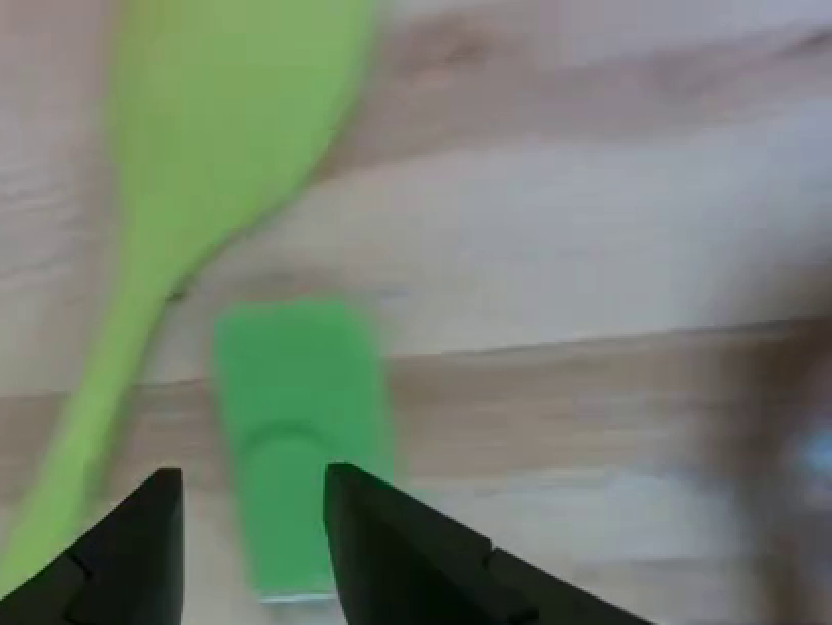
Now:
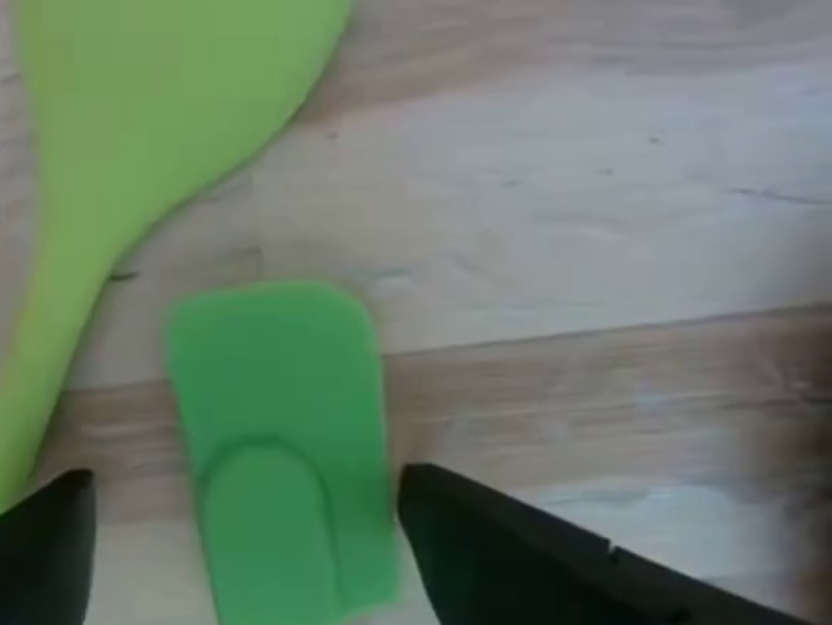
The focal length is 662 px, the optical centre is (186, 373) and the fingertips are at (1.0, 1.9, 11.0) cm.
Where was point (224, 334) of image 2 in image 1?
[260, 339]
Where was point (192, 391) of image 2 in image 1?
[233, 387]
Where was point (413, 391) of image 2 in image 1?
[410, 390]
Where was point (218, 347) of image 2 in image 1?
[255, 349]
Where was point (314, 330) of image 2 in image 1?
[330, 337]
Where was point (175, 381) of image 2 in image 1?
[220, 379]
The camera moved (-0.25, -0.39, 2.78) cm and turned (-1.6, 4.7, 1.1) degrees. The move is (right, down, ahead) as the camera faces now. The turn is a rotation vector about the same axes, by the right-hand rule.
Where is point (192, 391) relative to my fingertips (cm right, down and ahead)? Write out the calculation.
Match in image 1: (233, 387)
Lens distortion: small
Without the rotation = (233, 387) rotated by (1.6, -4.7, -1.1) degrees = (179, 368)
Disparity in y = 368 − 391 = -23 px
Pixels from centre = 368 − 373 = -5 px
Depth = (focal length × move down − pixels from centre × move ahead) ÷ disparity = (662 × (-0.39) − (-5) × 2.78) ÷ (-23) = (-258.18 − (-13.9)) ÷ (-23) = -244.28 ÷ (-23) = 10.6 cm
Right of the camera = (x − centre x) × depth ÷ focal length = (192 − 186) × 10.6 ÷ 662 = 0.1 cm
Down from the camera = (y − centre y) × depth ÷ focal length = (391 − 373) × 10.6 ÷ 662 = 0.3 cm
Offset = (right, down, depth) − fingertips = (0.1, 0.3, 10.6) − (1.0, 1.9, 11.0) = (-0.9, -1.6, -0.4) cm
Would the fingertips close on that exact spot? maybe
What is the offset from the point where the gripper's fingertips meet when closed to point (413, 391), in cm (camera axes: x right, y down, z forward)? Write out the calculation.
Match in image 1: (410, 390)
Lens distortion: small
Without the rotation = (410, 390) rotated by (1.6, -4.7, -1.1) degrees = (351, 368)
Disparity in x = 351 − 413 = -62 px
Pixels from centre = 351 − 186 = 165 px
Depth = (focal length × move right − pixels from centre × move ahead) ÷ disparity = (662 × (-0.25) − 165 × 2.78) ÷ (-62) = (-165.5 − 458.7) ÷ (-62) = -624.2 ÷ (-62) = 10.1 cm
Right of the camera = (x − centre x) × depth ÷ focal length = (413 − 186) × 10.1 ÷ 662 = 3.5 cm
Down from the camera = (y − centre y) × depth ÷ focal length = (391 − 373) × 10.1 ÷ 662 = 0.3 cm
Offset = (right, down, depth) − fingertips = (3.5, 0.3, 10.1) − (1.0, 1.9, 11.0) = (2.5, -1.6, -0.9) cm
Would the fingertips close on that exact spot? no
